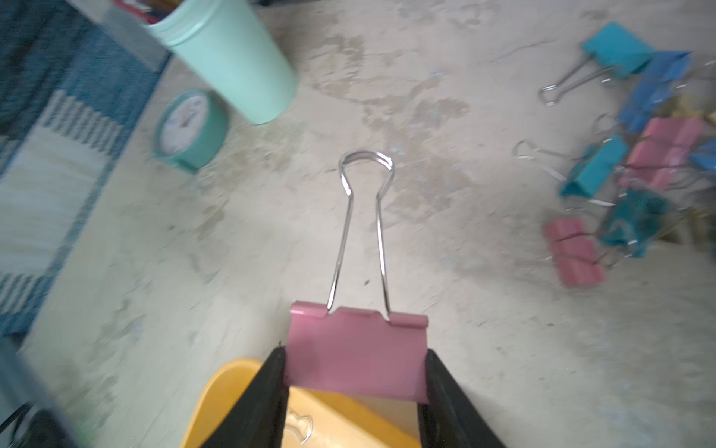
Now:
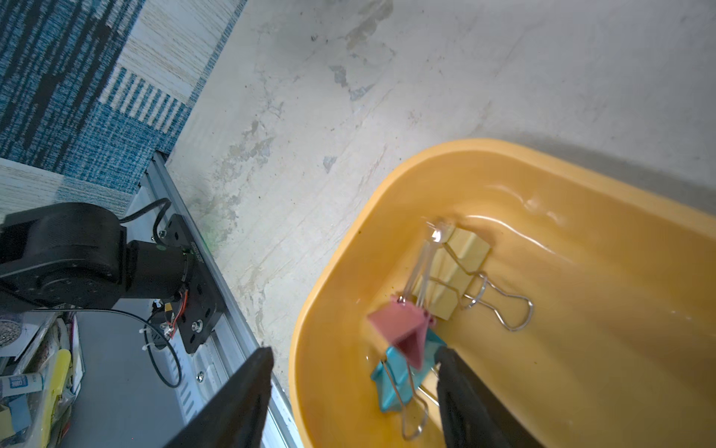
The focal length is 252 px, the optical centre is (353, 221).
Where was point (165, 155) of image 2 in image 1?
[18, 336]
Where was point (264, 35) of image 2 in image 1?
[128, 216]
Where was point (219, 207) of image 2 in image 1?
[94, 390]
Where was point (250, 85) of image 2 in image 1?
[117, 263]
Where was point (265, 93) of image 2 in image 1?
[133, 272]
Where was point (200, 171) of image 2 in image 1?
[69, 354]
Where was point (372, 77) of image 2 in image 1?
[216, 265]
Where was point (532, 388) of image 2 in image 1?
out of view
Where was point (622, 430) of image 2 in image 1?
out of view
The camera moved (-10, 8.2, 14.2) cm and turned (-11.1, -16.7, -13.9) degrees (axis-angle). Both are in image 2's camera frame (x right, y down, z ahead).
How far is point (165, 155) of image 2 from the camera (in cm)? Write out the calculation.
In image 1: (18, 336)
Lens distortion: small, but non-square pixels can throw off triangulation
Depth ≈ 52.8 cm
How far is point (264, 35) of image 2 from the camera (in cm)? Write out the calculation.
In image 1: (128, 216)
Lens distortion: small, but non-square pixels can throw off triangulation
Depth ≈ 38.4 cm
